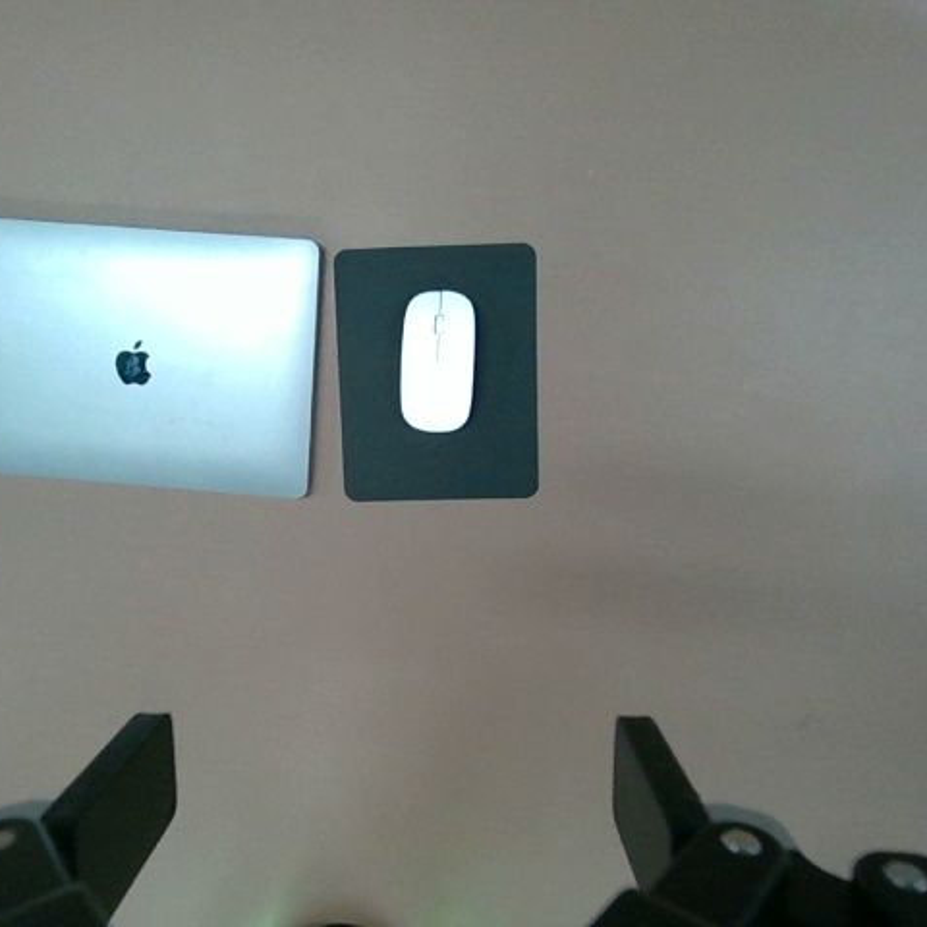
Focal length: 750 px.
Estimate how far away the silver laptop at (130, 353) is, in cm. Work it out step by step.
Physical size ~ 21.1 cm
Edge pixels: (121, 481), (139, 229)
Apparent size = sqrt((139 - 121)**2 + (481 - 229)**2) = 253 px
Depth = focal length * physical size / apparent size = 750 * 21.1 / 253 = 62.5 cm
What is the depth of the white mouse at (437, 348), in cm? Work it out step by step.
Physical size ~ 11.2 cm
Edge pixels: (437, 292), (437, 431)
Apparent size = 431 - 292 = 139 px
Depth = focal length * physical size / apparent size = 750 * 11.2 / 139 = 60.4 cm
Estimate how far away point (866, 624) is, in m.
0.644
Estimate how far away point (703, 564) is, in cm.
64.1
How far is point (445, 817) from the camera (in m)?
0.686
